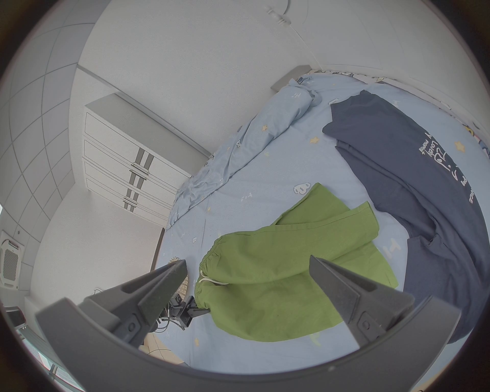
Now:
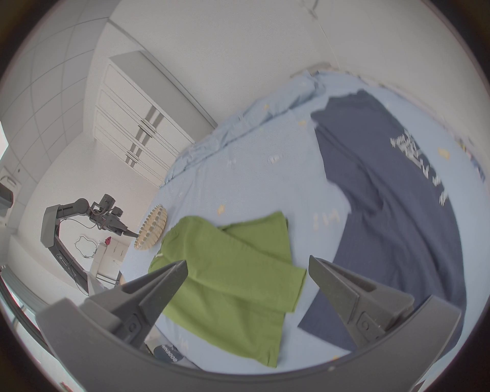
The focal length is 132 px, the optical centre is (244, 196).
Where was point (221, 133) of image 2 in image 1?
[221, 165]
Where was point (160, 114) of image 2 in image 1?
[149, 155]
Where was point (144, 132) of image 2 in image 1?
[137, 176]
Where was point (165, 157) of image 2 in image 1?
[164, 197]
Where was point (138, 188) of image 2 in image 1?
[142, 232]
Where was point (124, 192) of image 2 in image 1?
[130, 239]
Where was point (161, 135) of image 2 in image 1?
[155, 176]
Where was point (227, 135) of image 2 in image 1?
[229, 166]
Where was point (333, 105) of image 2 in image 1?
[340, 114]
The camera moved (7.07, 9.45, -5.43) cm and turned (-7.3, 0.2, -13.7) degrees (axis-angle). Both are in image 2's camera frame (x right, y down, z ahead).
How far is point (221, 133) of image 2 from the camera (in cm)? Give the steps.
In image 1: (221, 165)
Lens distortion: small
Without the rotation = (221, 165) rotated by (7.3, -0.2, 13.7) degrees = (230, 142)
Disparity in x = 230 − 221 = 9 px, too small to triangulate
Depth ≈ 79.5 cm
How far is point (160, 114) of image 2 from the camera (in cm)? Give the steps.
In image 1: (149, 155)
Lens distortion: too large to triangulate
Depth ≈ 114.4 cm
